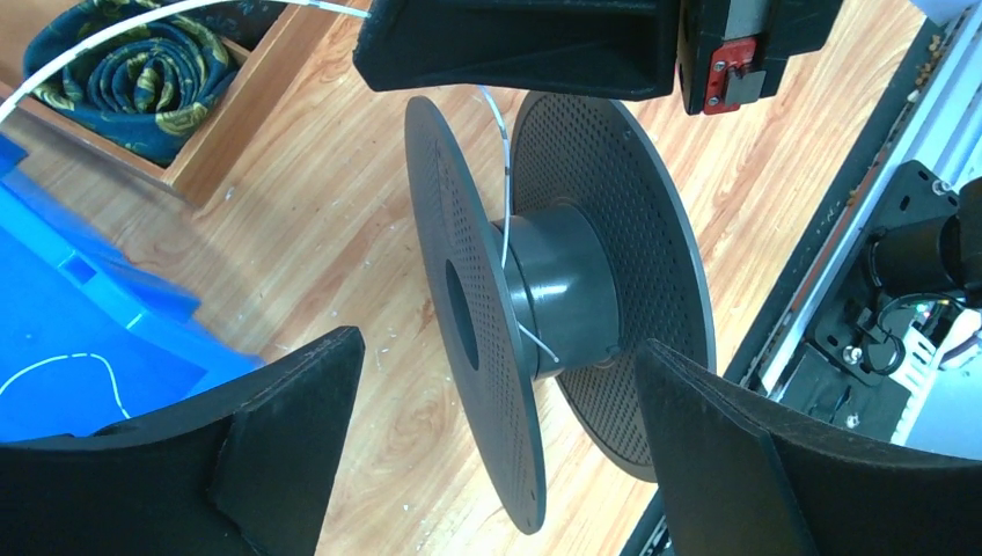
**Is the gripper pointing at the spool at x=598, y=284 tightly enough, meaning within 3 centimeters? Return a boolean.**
false

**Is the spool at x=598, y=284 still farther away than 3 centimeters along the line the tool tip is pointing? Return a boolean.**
true

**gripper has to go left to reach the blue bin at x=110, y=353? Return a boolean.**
true

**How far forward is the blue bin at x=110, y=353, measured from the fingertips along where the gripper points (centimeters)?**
6.9 centimeters

